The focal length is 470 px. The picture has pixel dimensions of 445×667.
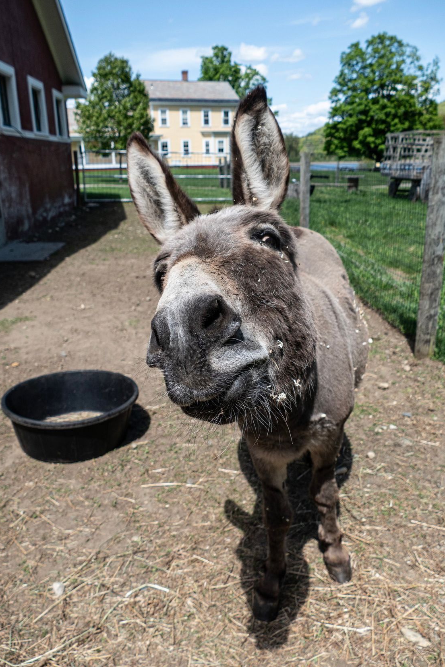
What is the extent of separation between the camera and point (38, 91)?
47.9ft

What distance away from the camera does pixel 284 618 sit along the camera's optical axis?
2.54 metres

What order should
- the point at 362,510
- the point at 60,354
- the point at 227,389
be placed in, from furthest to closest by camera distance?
the point at 60,354 > the point at 362,510 > the point at 227,389

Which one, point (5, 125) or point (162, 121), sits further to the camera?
point (162, 121)

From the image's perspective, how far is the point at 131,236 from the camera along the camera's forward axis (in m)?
13.1

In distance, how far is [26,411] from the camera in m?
4.11

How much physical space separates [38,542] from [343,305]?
2535 mm

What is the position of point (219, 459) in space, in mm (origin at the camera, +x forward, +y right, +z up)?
(3809, -23, -1027)

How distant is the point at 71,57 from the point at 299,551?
1797 centimetres

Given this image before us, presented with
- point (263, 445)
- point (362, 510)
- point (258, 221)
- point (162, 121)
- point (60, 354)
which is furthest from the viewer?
point (162, 121)

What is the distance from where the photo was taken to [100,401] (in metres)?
4.41

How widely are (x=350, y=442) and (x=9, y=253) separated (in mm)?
9279

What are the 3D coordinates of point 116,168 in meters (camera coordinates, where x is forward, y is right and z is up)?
(36.16, -8.30, 12.95)

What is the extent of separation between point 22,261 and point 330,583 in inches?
360

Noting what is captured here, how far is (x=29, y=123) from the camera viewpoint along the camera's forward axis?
43.9ft

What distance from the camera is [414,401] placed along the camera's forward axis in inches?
176

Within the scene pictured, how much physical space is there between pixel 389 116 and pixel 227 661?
48841 mm

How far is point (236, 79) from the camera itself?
66964mm

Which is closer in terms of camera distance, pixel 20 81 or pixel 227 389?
pixel 227 389

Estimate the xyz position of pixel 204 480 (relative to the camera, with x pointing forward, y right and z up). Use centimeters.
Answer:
(356, -14, -112)

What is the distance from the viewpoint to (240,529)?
3099mm

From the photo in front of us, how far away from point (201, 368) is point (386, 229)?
7833mm
